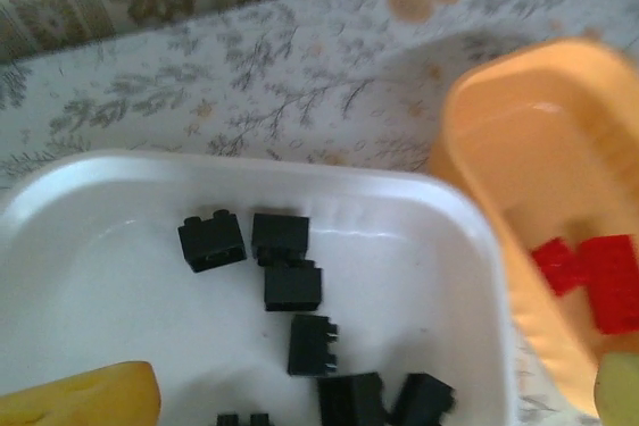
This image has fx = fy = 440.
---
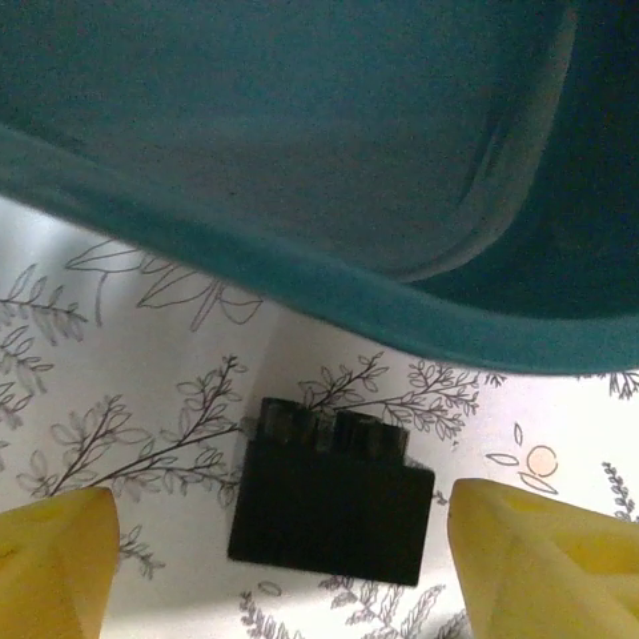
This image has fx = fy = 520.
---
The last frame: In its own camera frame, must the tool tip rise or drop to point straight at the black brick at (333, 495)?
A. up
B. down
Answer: A.
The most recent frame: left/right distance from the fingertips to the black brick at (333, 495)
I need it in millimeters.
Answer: 8mm right
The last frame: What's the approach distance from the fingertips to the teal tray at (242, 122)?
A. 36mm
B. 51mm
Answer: B.
